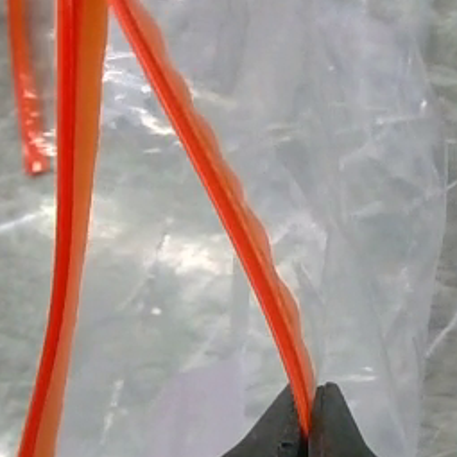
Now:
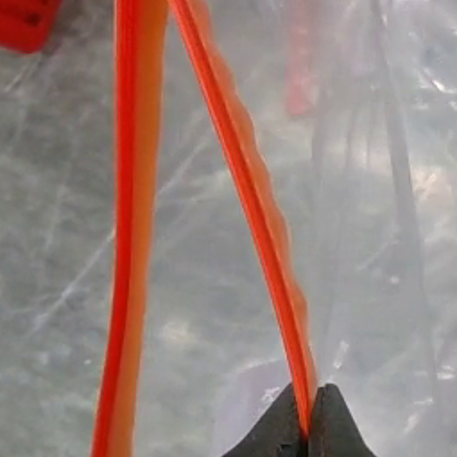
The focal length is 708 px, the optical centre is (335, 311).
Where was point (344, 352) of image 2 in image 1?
[119, 388]
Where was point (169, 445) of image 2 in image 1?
out of view
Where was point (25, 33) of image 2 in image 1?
out of view
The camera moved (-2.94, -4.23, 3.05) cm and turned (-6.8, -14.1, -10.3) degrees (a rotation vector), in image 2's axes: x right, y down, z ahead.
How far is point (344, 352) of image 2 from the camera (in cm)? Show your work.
Match in image 1: (119, 388)
Lens distortion: small
Without the rotation = (119, 388) rotated by (6.8, 14.1, 10.3) degrees = (297, 279)
Parallax in y = 279 - 352 = -73 px
Pixels from centre = 279 - 311 = -32 px
Depth = (focal length * move down - pixels from centre * move ahead) / parallax = (708 * (-4.23) - (-32) * 3.05) / (-73) = (-2994.84 - (-97.6)) / (-73) = -2897.24 / (-73) = 39.7 cm
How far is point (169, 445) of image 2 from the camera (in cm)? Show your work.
Match in image 1: out of view, so can't triangulate
Depth by eye ≈ 44.0 cm
